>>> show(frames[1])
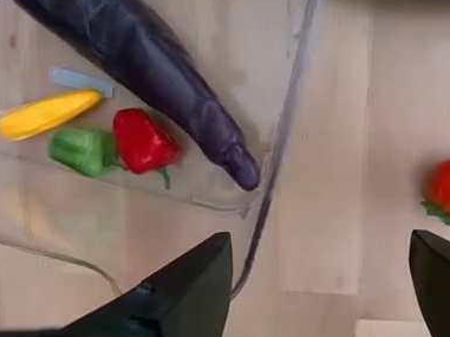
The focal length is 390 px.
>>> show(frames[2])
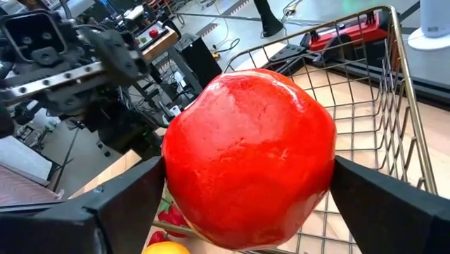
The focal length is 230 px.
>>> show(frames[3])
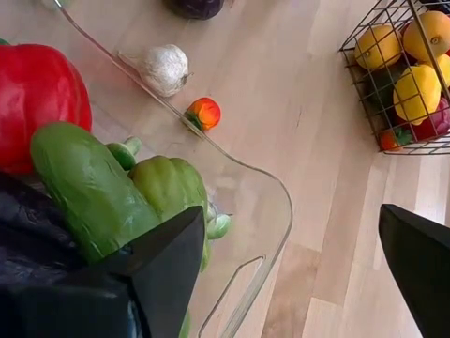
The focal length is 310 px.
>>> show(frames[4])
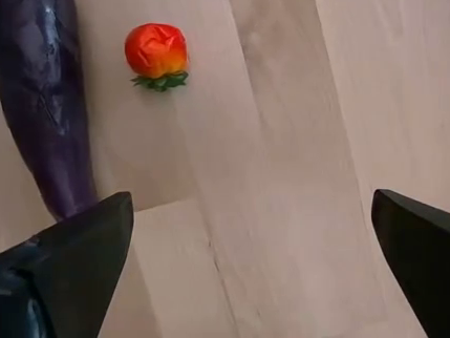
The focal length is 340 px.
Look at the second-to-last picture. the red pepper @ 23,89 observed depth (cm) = 19
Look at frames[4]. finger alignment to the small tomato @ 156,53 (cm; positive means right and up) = (-4, 4)
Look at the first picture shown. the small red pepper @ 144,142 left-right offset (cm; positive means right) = -8
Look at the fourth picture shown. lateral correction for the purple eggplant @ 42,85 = left
